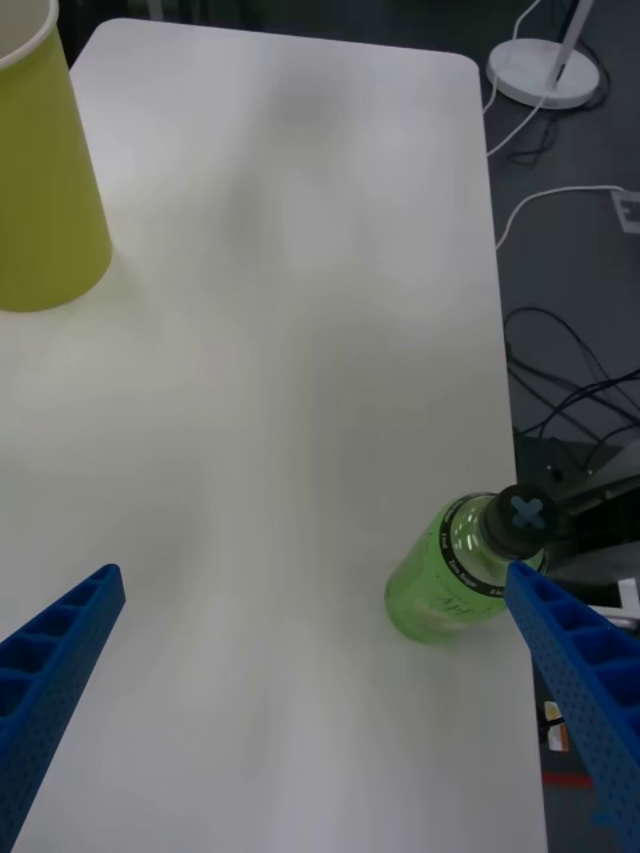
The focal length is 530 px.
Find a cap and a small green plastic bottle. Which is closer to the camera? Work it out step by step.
Cap: pixel (516, 523), depth ≈ 23.2 cm
Small green plastic bottle: pixel (460, 567), depth ≈ 26.4 cm
Comparison: 23.2 < 26.4
Answer: cap
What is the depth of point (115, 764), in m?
0.354
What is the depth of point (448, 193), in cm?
67.1
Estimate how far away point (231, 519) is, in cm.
44.4
